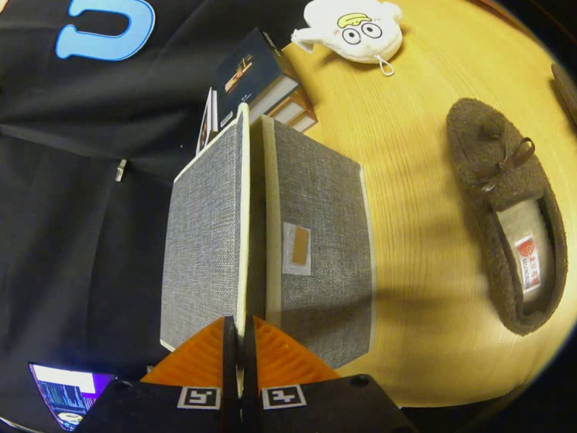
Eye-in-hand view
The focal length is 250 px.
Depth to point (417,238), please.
Around 0.273 m.
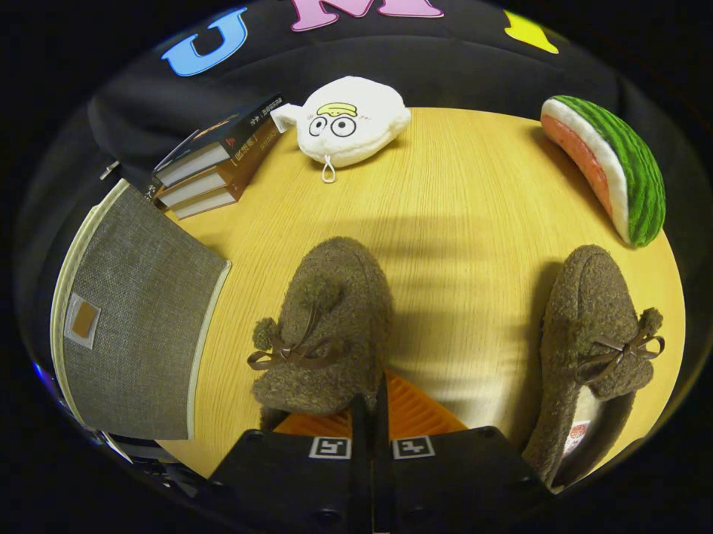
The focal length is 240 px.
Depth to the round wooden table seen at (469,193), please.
Around 0.250 m.
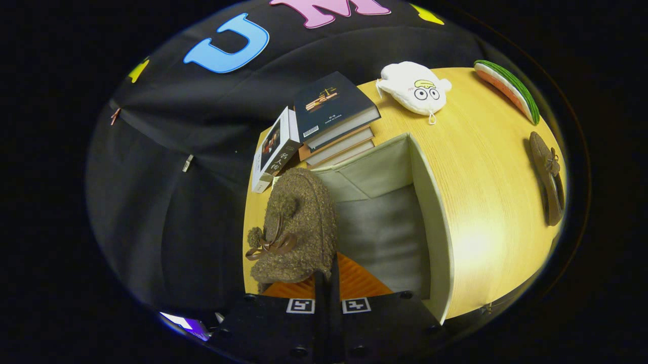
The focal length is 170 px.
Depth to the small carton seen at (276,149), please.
Around 0.385 m.
